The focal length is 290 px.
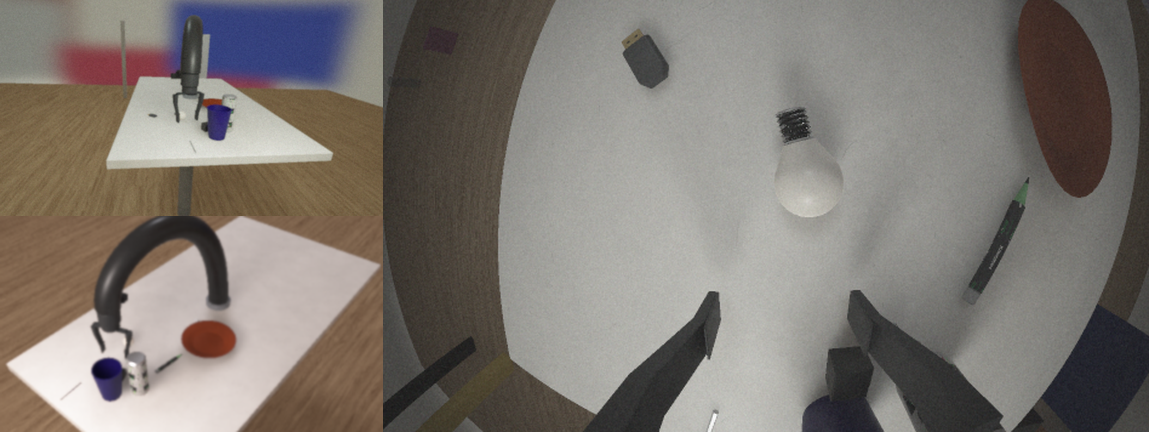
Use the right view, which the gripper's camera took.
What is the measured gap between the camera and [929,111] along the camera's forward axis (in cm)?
15.2

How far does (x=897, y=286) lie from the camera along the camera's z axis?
17.6 cm

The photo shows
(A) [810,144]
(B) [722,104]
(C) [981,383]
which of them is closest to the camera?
(A) [810,144]

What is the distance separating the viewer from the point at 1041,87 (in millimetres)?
138

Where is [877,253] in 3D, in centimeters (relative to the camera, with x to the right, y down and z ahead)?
(7.1, 2.4, 17.1)

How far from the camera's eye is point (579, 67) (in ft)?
0.491

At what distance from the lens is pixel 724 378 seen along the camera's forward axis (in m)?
0.194

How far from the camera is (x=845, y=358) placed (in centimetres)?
17.2

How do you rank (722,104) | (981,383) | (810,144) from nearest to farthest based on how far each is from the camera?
(810,144)
(722,104)
(981,383)

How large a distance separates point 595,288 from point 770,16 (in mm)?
221

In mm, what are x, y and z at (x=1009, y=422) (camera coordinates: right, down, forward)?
(341, 288, 219)

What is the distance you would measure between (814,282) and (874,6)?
18.4cm

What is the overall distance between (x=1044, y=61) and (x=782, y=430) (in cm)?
39.7

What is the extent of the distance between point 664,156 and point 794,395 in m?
0.199

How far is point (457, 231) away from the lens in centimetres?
107.2

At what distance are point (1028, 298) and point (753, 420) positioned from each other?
0.905 ft

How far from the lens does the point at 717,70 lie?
0.496 ft

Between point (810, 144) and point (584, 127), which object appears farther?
point (584, 127)

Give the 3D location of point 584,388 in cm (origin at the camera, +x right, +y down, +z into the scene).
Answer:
(-17.9, 17.1, 20.6)

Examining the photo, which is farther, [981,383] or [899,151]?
[981,383]

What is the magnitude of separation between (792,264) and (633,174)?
0.375 ft

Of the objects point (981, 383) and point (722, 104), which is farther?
point (981, 383)

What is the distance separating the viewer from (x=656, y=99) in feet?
0.508
